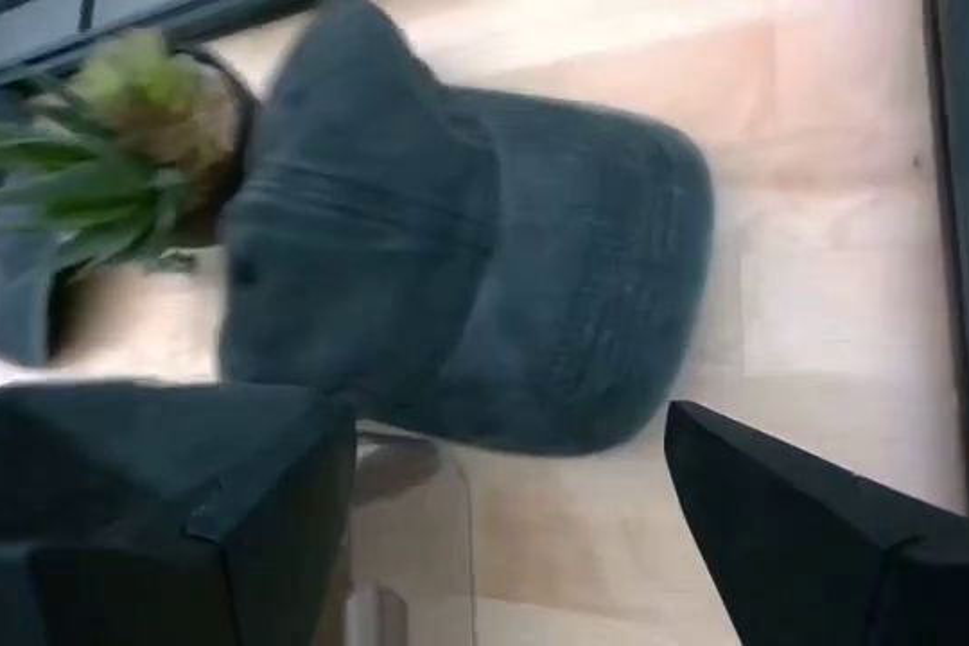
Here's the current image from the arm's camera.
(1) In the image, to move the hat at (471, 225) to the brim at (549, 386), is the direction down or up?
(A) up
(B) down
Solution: (B)
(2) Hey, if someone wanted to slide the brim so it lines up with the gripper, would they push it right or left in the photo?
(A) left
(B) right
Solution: (A)
